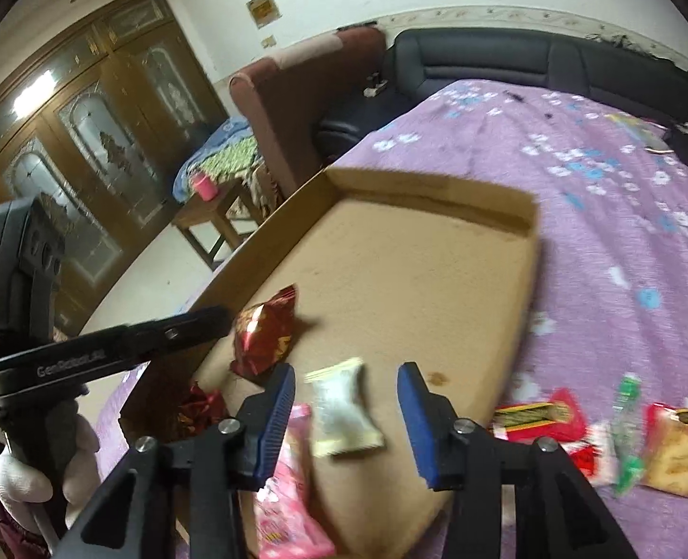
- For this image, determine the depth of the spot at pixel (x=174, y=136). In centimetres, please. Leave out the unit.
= 230.2
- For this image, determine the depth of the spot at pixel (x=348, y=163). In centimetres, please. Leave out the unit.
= 33.4
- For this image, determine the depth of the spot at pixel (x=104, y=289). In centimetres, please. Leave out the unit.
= 220.2
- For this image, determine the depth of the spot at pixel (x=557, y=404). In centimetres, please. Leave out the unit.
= 11.1
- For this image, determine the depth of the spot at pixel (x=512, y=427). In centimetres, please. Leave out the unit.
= 11.0
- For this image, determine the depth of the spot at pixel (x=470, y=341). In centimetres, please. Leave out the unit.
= 16.2
